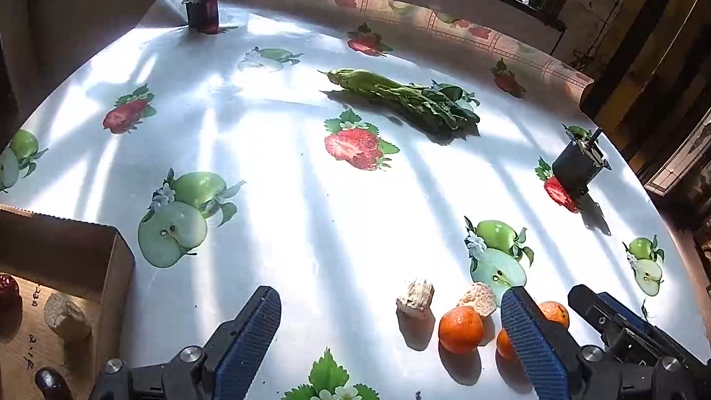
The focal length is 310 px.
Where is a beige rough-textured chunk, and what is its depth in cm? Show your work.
Position in the image: (416, 301)
Opposite edges: (408, 315), (422, 279)
Span in pixels = √((422 - 408)² + (315 - 279)²) = 39 px
Actual span ≈ 2.5 cm
Depth = focal length · actual span / span in pixels = 310 · 2.5 / 39 = 19.9 cm
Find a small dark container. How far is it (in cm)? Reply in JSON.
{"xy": [581, 160], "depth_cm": 33.8}
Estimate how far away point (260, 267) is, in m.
0.193
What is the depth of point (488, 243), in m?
0.266
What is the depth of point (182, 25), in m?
0.377
